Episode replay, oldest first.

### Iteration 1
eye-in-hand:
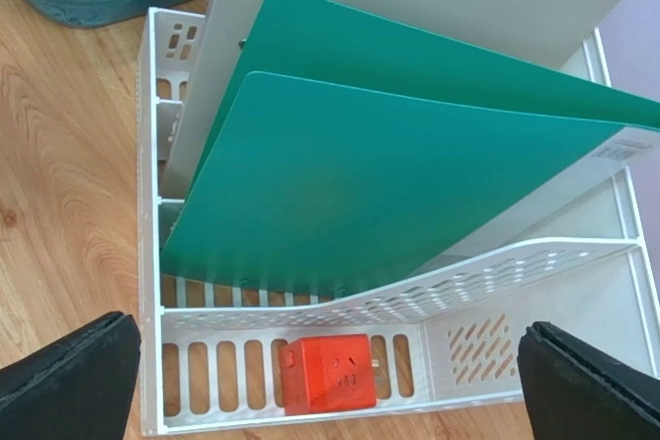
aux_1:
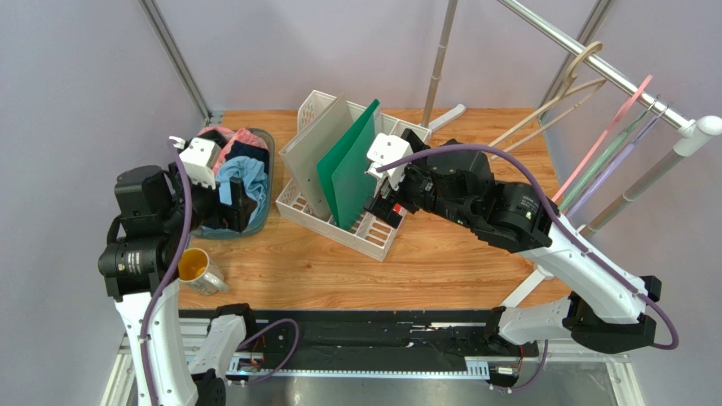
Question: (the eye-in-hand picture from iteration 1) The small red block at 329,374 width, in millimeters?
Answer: 78


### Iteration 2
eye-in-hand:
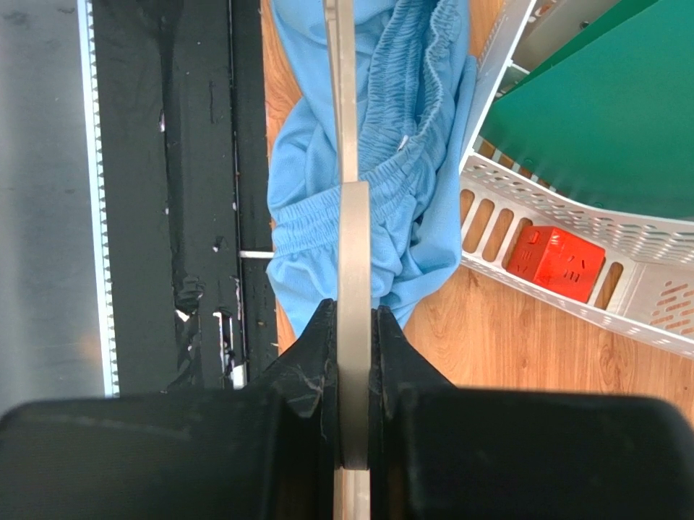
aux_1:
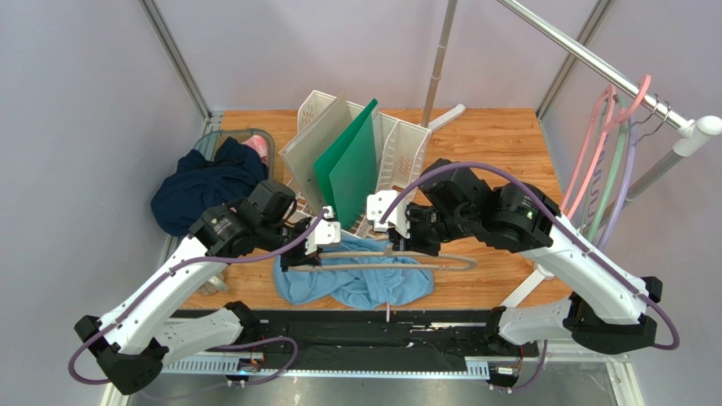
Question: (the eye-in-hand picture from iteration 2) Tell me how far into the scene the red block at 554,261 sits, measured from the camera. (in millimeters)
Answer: 429

